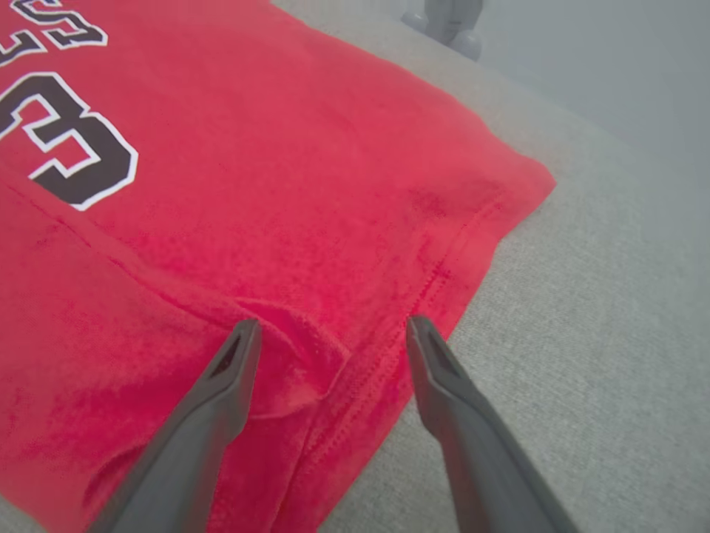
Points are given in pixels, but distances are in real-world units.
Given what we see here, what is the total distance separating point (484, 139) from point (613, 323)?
104mm

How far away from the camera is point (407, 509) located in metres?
0.12

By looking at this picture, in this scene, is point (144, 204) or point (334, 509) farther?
point (144, 204)

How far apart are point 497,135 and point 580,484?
17.9 cm

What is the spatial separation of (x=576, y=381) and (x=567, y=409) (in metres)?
0.01

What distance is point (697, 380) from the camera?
17.2cm

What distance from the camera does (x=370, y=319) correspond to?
138 millimetres

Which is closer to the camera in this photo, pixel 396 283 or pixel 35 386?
pixel 35 386

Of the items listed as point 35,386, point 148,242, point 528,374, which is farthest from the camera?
point 528,374

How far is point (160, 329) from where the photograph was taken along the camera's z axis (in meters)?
0.11

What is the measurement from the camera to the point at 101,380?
0.10 m

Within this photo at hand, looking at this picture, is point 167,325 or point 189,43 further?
point 189,43

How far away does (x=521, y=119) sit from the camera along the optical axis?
0.24m

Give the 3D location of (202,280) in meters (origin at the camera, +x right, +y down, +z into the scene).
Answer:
(-0.055, 0.005, 0.128)

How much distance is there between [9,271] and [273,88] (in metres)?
0.13

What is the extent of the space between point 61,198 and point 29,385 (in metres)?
0.07

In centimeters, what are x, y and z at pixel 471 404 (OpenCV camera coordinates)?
(2.3, 2.8, 7.6)

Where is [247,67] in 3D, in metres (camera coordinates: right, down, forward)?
(-0.055, -0.101, 0.182)

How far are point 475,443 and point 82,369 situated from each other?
0.11 meters

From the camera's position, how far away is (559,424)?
0.15m

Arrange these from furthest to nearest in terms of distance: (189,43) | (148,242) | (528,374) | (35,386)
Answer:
1. (189,43)
2. (528,374)
3. (148,242)
4. (35,386)

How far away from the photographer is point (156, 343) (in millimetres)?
111

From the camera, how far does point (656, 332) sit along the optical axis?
179 millimetres
